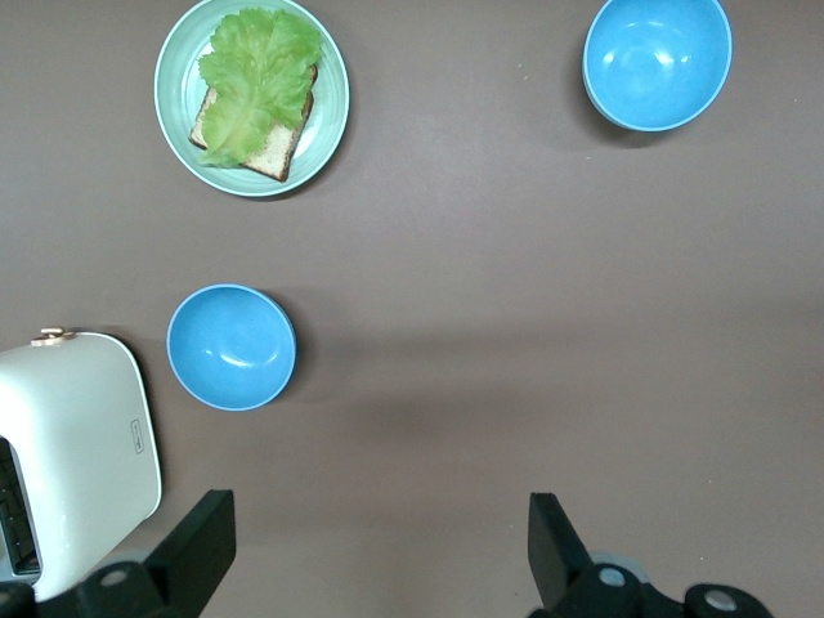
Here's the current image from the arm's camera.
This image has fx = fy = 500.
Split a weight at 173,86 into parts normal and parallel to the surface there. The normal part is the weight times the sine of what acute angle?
about 64°
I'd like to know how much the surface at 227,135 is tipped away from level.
about 22°
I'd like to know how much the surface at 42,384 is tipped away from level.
about 89°
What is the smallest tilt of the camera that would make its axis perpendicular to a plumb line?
about 80°
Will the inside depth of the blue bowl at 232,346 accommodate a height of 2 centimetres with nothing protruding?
yes
